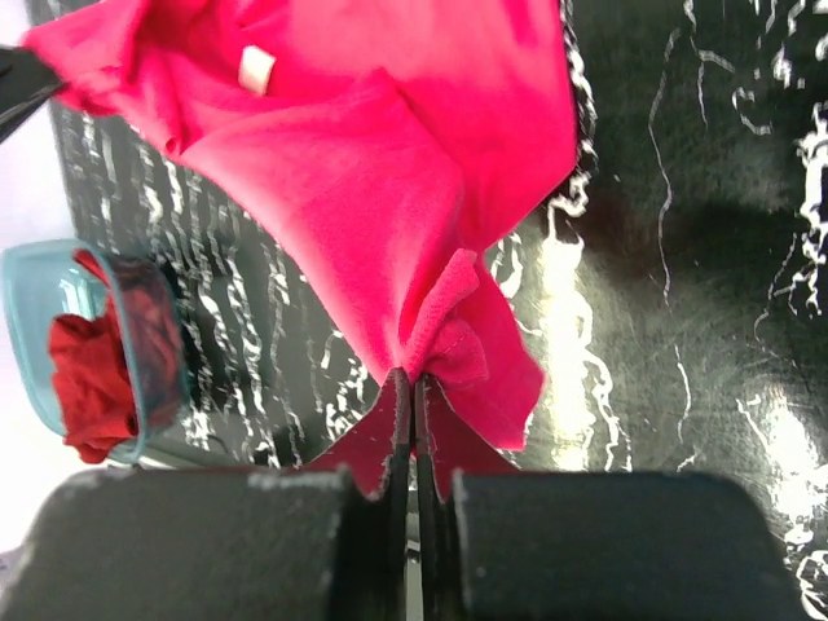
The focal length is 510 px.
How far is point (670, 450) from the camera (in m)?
0.278
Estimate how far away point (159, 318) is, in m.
0.549
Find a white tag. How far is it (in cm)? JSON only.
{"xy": [256, 64], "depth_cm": 32.1}
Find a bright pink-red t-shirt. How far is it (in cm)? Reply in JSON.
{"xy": [409, 128], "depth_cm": 28.1}
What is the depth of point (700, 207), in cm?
24.7
